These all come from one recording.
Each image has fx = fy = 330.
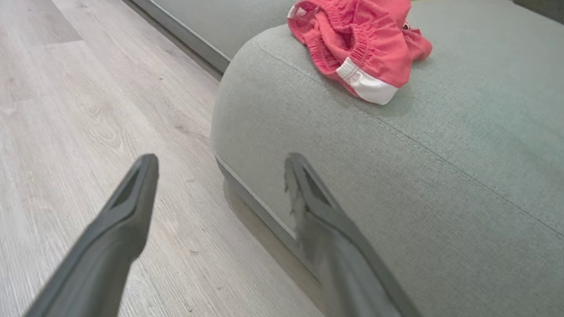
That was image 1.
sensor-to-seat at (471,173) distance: 0.362 m
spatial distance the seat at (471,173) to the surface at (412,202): 0.064 m
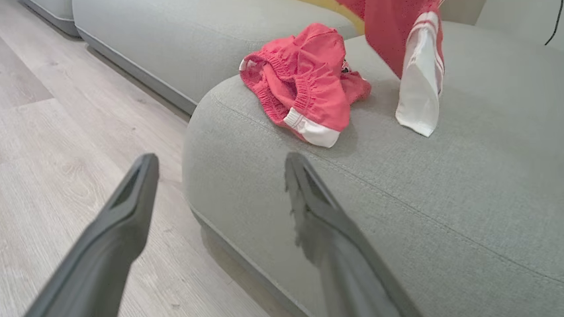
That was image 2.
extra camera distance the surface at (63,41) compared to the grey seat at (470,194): 1.067 m
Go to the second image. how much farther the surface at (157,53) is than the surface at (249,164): 0.522 m
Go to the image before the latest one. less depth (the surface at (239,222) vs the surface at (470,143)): the surface at (470,143)
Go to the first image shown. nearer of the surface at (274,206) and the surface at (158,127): the surface at (274,206)
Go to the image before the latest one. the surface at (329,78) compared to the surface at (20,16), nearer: the surface at (329,78)
